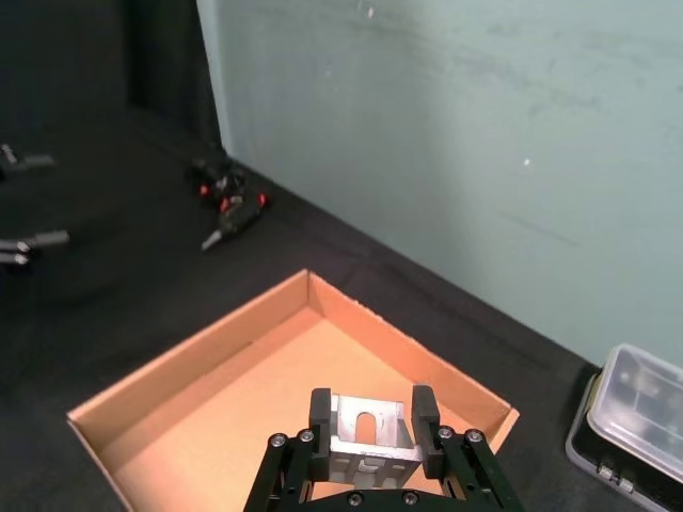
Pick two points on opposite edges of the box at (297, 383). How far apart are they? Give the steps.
Real size ≈ 23.4 cm
Edge pixels: (78, 435), (430, 353)
Size in pixels = sqrt((430 - 78)^2 + (435 - 353)^2) = 361 px
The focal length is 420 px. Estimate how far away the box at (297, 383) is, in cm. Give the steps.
Depth = focal length * real size / size in pixels = 420 * 23.4 / 361 = 27.2 cm
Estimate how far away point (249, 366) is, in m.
0.331
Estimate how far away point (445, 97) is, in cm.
63.6
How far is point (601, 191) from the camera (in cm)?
54.2
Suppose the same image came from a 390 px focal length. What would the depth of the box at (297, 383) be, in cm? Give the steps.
Depth = focal length * real size / size in pixels = 390 * 23.4 / 361 = 25.3 cm
